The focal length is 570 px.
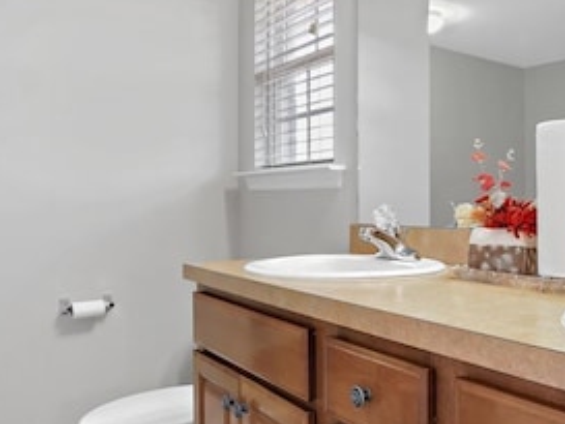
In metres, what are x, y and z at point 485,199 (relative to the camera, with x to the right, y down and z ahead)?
(0.51, -0.03, 1.37)

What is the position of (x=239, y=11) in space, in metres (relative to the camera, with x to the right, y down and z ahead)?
(-0.18, -0.93, 2.74)

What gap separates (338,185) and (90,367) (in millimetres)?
1261

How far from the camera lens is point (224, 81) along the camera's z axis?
271 centimetres

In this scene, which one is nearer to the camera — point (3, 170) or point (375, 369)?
point (375, 369)

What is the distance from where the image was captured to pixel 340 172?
203 cm

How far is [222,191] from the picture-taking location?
2.73 m

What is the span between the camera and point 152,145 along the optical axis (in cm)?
256

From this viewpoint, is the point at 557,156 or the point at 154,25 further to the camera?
the point at 154,25

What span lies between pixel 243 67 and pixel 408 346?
81.5 inches

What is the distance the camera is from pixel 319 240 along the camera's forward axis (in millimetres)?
2143

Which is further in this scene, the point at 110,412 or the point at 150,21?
the point at 150,21

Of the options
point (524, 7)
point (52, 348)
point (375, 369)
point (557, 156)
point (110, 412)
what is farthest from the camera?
point (52, 348)

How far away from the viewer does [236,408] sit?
4.45 ft

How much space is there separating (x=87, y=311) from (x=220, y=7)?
1.44 metres

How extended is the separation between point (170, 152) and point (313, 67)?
782 millimetres

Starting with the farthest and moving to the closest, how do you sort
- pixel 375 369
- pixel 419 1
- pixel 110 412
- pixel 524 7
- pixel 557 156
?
pixel 110 412
pixel 419 1
pixel 524 7
pixel 557 156
pixel 375 369

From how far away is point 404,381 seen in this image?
0.85m

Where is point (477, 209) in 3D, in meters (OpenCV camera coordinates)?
(0.49, -0.01, 1.39)

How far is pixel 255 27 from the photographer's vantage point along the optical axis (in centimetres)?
259

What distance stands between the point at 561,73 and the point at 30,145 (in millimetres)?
1921

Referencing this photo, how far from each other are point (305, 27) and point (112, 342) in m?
1.49

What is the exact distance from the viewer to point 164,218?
102 inches
